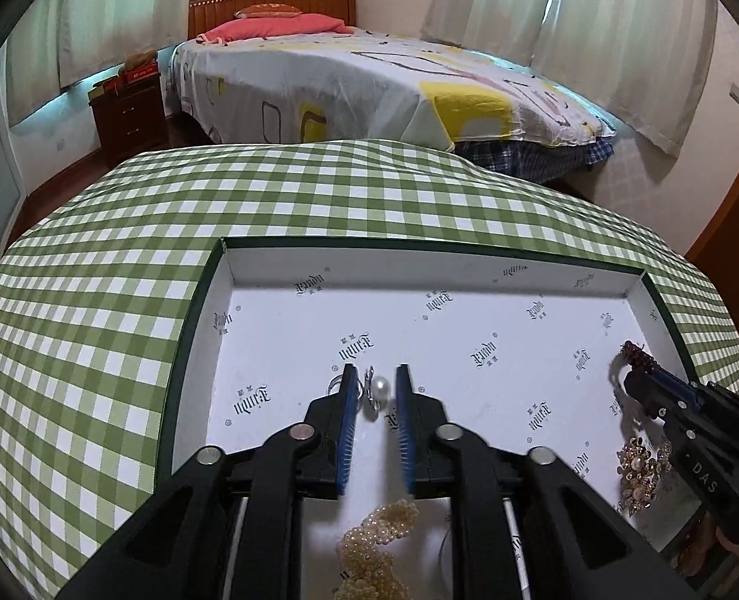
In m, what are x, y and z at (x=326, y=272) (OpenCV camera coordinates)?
(-0.024, -0.015, 0.170)

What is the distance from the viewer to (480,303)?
0.182m

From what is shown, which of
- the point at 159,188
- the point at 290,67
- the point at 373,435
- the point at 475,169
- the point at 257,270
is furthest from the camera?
the point at 290,67

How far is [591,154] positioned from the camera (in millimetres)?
942

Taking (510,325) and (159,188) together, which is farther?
(159,188)

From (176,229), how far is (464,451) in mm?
237

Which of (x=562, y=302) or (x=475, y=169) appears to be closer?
(x=562, y=302)

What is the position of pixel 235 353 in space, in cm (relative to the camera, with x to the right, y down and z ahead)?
(-6.9, 2.7, 14.4)

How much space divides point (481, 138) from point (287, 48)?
0.460 metres

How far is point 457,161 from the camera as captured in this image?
0.334 m

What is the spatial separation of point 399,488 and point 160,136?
2070 mm

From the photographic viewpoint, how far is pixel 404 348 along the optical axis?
0.518 feet

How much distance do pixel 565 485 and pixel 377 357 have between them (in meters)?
0.113

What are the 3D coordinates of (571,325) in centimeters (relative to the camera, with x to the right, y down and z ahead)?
(14.3, 1.8, 18.0)

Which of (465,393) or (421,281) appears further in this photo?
(421,281)

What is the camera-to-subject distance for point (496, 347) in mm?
164

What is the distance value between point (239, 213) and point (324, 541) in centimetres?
22.2

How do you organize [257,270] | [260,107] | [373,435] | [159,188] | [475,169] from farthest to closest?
[260,107] → [475,169] → [159,188] → [257,270] → [373,435]

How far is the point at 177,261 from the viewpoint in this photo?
0.587ft

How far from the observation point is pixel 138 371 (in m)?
0.129

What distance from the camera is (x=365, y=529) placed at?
0.090 meters

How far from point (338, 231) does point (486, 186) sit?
15.7 centimetres

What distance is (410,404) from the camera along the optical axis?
0.089 metres
